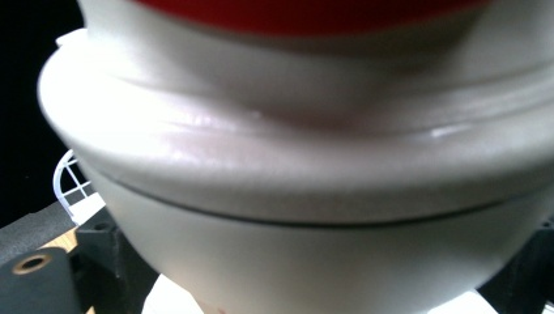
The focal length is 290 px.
lens-to-point at 114,272 distance:
71mm.
the point at 28,225 depth (from camera):
1434mm.
the point at 84,213 depth estimate:
262mm.
the point at 84,213 → the point at 28,225 length:
1624mm.
